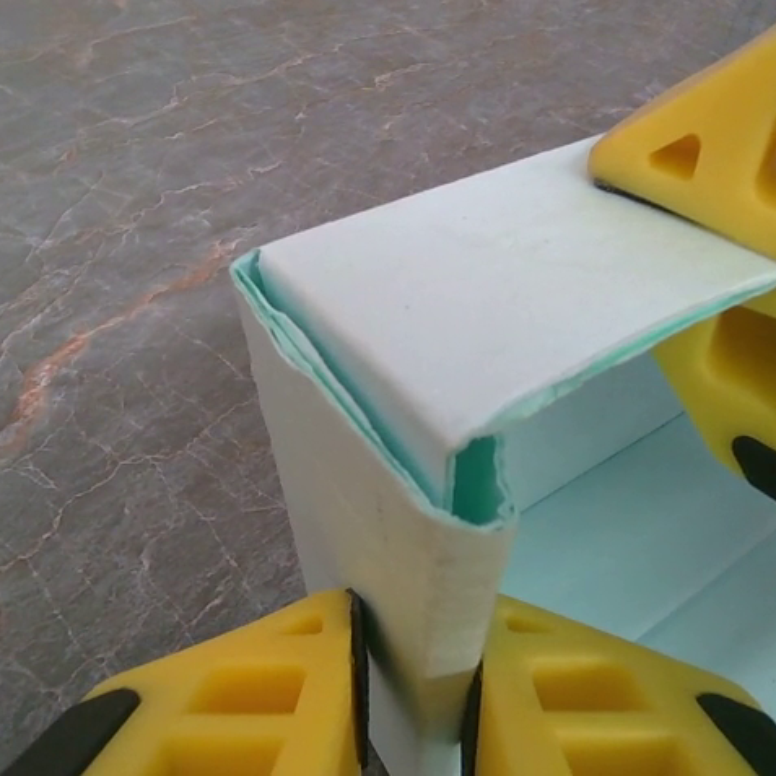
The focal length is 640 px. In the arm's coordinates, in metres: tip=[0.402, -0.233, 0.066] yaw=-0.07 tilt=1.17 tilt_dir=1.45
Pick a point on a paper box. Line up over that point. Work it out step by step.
Paper box: at (483, 435)
Spot straight below the gripper: (416, 623)
Error right in the picture ≈ -0.001 m
Error up in the picture ≈ -0.004 m
Picture right, in the arm's axes = (cos(yaw), sin(yaw)) = (cos(-0.07), sin(-0.07)) = (0.998, -0.070)
Picture up, in the arm's axes = (-sin(yaw), cos(yaw)) = (0.070, 0.998)
Move = error right × picture right + error up × picture up = -0.001 × (0.998, -0.070) + (-0.004) × (0.070, 0.998) = (-0.001, -0.004) m
Target = tip + move = (0.402, -0.233) + (-0.001, -0.004) = (0.401, -0.237) m
Distance to move = √((-0.001)² + (-0.004)²) = 0.004 m
Lined up to begin with (within 0.02 m)? 0.004 < 0.02, so yes
